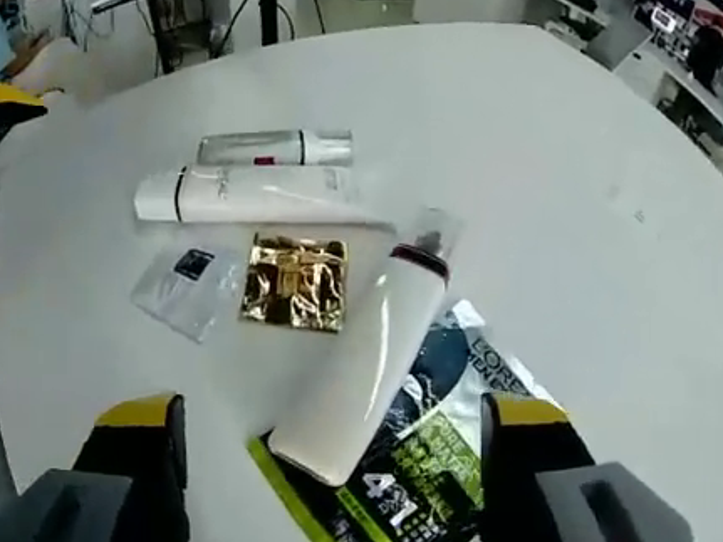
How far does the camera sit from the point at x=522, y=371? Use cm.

Roughly 20.4 cm.

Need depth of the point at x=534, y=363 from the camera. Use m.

I'd estimate 0.210 m.

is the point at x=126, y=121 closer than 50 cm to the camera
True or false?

True

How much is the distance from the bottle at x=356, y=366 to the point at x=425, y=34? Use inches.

Around 22.7 in.

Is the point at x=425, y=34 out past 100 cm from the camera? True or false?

False

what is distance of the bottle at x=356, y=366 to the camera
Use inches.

6.3 in or so.

